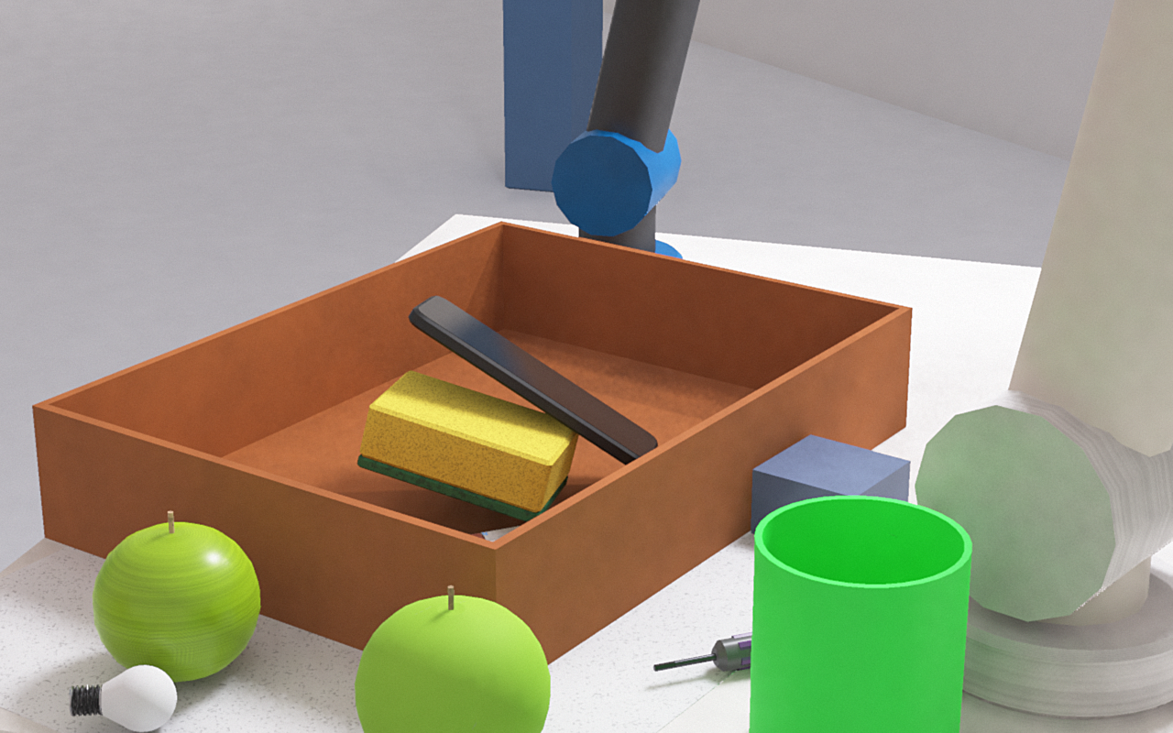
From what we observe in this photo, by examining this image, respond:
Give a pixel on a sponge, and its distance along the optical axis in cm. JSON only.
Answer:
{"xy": [467, 446], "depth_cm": 113.4}

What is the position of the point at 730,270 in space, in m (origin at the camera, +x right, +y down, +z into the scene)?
(0.088, -0.058, 1.349)

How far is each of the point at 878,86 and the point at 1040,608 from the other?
379.4 cm

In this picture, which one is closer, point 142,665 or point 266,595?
point 142,665

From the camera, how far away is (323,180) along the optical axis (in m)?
4.106

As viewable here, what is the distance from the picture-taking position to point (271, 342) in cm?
127.6

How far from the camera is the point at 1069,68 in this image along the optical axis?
164.90 inches

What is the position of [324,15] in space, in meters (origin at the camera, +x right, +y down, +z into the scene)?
(-0.652, -0.876, 5.515)

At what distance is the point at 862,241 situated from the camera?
375.7cm

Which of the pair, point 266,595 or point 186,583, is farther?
point 266,595

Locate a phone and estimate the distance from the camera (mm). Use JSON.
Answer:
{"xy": [531, 379], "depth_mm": 1174}

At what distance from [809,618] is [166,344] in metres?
2.488

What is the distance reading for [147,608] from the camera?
38.65 inches

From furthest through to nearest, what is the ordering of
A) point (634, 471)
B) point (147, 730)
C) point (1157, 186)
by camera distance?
point (634, 471), point (147, 730), point (1157, 186)

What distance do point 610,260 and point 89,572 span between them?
417 mm

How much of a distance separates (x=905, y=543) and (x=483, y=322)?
1.733 ft

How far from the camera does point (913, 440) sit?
1.294m

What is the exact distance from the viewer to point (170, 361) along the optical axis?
121.0 cm

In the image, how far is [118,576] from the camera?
0.992m
